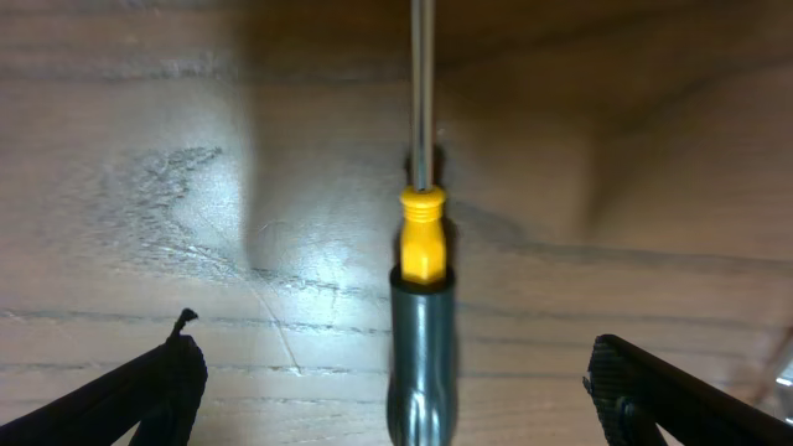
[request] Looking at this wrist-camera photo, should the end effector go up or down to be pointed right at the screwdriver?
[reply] down
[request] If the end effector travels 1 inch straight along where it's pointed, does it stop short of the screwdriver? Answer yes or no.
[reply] no
